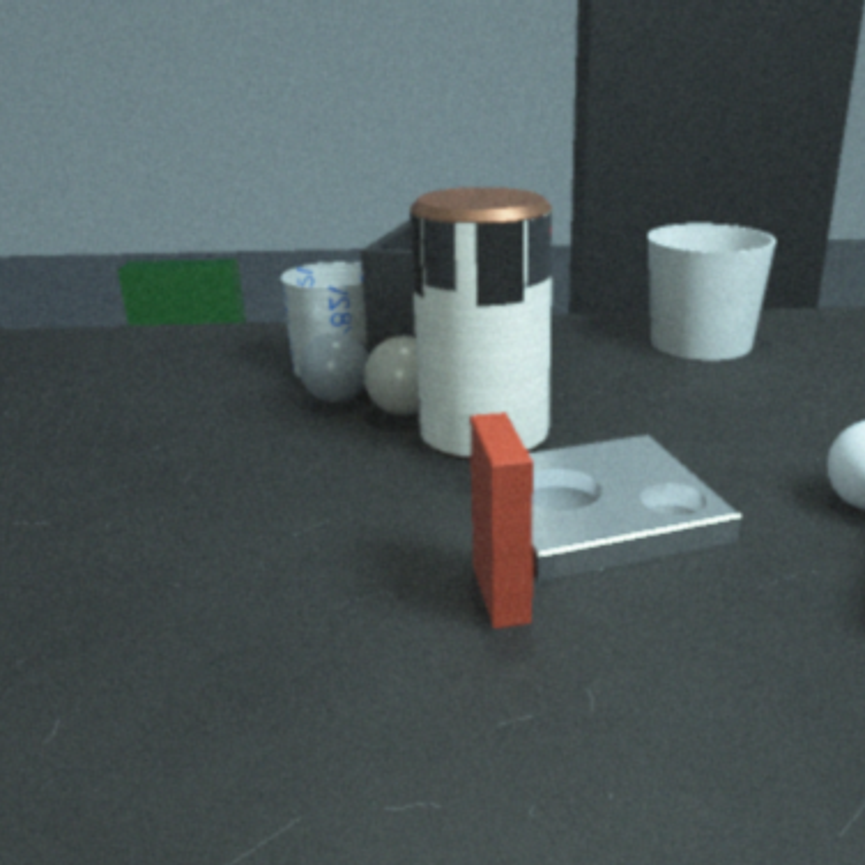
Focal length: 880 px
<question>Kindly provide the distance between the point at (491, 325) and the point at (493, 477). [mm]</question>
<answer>~129mm</answer>
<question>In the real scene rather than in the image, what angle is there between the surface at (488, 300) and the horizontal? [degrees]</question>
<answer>~90 degrees</answer>
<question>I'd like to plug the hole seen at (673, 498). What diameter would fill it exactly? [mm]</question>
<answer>~28mm</answer>
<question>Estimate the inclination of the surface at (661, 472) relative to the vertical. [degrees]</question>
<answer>~88 degrees</answer>
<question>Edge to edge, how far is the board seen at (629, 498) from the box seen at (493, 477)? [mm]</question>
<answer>~7mm</answer>
